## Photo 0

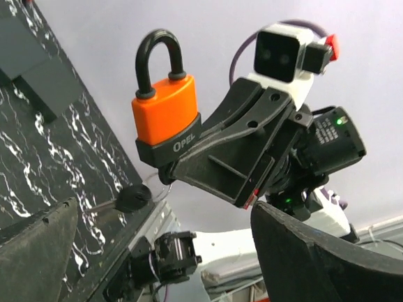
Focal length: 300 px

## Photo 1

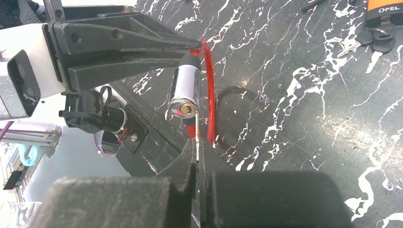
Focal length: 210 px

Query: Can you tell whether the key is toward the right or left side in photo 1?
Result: right
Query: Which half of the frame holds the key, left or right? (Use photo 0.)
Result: left
